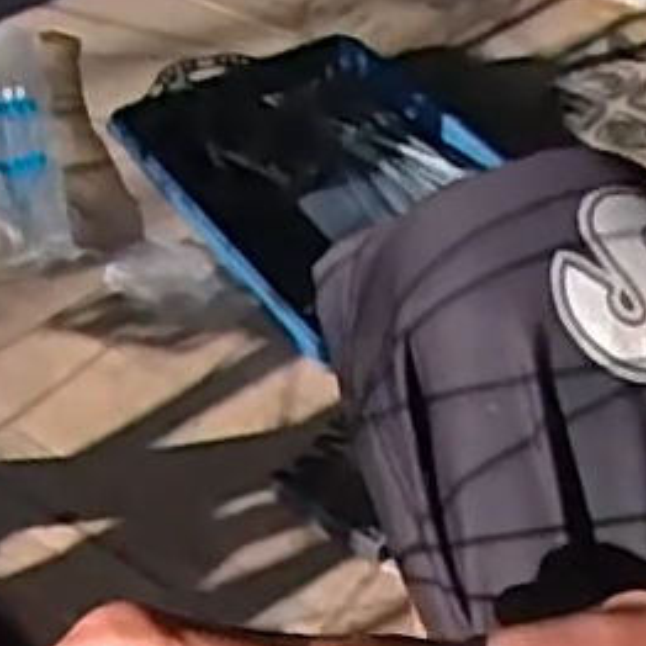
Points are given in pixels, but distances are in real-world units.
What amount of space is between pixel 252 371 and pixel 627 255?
23.81 inches

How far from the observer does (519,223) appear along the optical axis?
1.280 feet

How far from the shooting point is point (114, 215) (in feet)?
3.610

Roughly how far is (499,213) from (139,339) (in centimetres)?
62.1

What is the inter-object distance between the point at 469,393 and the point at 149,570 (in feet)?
1.661

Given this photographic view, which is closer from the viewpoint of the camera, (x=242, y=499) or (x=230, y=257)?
(x=242, y=499)

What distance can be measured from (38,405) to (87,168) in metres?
0.264

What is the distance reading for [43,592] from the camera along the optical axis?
0.835 meters

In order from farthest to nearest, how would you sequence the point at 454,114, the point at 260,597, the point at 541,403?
the point at 454,114 > the point at 260,597 > the point at 541,403

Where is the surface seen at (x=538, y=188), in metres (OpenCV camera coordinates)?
(0.057, -0.035, 0.396)

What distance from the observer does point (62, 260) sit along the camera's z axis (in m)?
1.019

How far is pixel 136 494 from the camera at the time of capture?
0.894m

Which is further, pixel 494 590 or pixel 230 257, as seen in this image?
pixel 230 257

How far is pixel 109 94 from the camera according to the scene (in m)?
1.175

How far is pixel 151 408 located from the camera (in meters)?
0.956

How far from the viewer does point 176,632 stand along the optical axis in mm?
286

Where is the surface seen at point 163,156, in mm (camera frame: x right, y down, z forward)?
(-121, -125, 1077)

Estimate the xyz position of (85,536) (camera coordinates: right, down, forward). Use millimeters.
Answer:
(-148, 133, 862)

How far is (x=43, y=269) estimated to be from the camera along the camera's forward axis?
1.017m

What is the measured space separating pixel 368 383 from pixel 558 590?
3.29 inches

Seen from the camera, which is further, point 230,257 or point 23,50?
point 23,50

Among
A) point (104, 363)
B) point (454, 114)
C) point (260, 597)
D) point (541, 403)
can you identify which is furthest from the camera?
point (454, 114)

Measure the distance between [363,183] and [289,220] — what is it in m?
0.070
